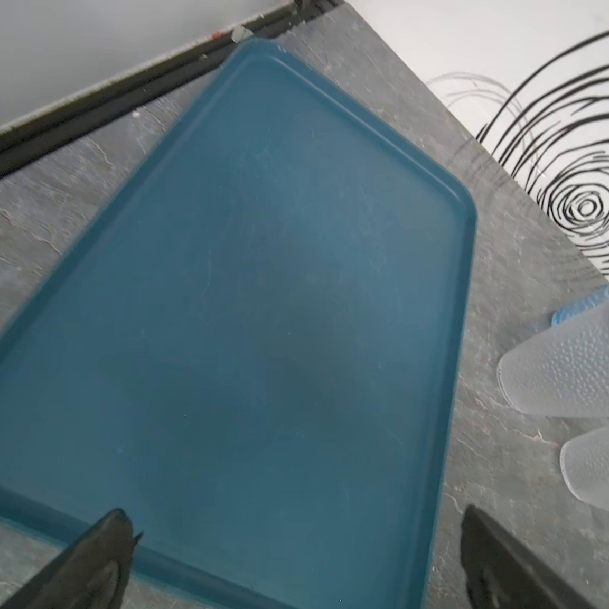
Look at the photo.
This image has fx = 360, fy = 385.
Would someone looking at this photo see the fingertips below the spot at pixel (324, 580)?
no

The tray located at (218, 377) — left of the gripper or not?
yes

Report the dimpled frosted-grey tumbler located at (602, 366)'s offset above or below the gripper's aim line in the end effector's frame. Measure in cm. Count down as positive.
4.4

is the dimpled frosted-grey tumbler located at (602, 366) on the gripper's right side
yes

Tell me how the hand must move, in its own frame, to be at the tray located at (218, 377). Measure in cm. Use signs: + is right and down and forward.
(-4.7, 4.0, 12.2)

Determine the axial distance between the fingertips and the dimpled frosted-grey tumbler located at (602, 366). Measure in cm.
13.7

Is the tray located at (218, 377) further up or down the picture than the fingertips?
up

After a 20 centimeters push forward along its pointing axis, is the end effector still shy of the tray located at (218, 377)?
no

